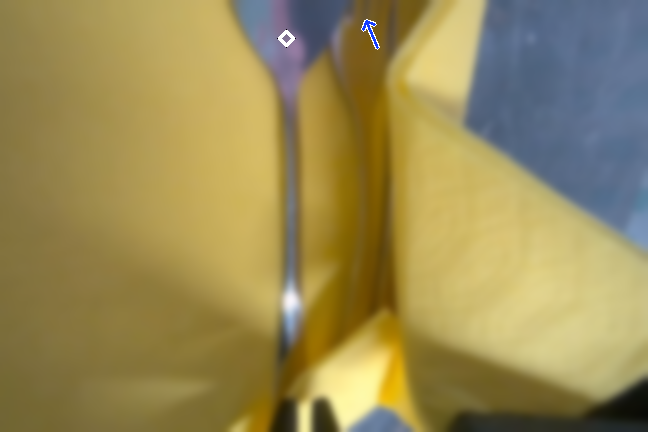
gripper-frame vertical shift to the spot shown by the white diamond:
up by 3.9 inches
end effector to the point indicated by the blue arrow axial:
1.7 inches
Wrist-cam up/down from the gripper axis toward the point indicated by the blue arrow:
up
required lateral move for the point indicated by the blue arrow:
right
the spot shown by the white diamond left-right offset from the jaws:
left by 0.1 inches
